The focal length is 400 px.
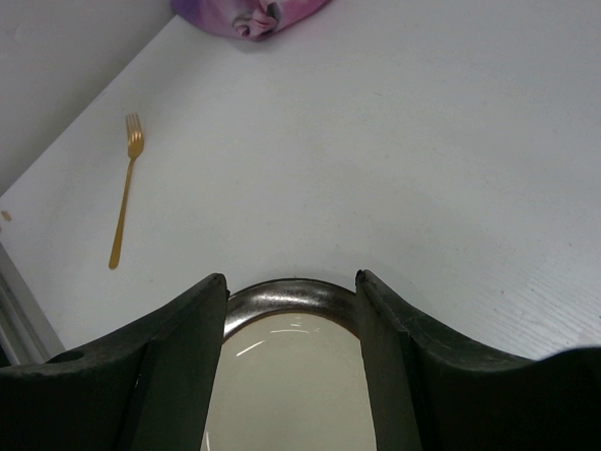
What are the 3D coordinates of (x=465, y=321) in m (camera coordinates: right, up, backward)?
(0.121, -0.071, -0.292)

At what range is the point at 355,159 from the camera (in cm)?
38.9

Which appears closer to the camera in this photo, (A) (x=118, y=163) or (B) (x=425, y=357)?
(B) (x=425, y=357)

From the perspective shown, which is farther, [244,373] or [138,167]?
[138,167]

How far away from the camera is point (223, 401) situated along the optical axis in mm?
342

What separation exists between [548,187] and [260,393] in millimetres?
289

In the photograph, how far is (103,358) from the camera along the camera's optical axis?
2.94 inches

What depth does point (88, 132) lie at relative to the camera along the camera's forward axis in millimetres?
570

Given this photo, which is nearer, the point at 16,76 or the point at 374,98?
the point at 374,98

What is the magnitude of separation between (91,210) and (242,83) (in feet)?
0.81

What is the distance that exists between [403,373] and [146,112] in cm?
55.2

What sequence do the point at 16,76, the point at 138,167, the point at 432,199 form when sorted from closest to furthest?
the point at 432,199 → the point at 138,167 → the point at 16,76

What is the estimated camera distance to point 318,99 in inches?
17.31

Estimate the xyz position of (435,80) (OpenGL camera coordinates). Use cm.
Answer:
(13.3, 14.3, -39.5)

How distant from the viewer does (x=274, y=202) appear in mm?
401

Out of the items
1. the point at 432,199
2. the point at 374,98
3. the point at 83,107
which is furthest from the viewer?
the point at 83,107

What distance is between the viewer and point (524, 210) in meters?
0.31

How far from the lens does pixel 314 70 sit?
1.511ft

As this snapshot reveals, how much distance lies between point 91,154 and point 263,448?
1.440ft

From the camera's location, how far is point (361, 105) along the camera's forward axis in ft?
1.36

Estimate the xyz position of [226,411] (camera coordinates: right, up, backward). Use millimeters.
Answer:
(-62, -158, -338)

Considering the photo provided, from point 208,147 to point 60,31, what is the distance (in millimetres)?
299

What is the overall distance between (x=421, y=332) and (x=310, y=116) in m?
0.37
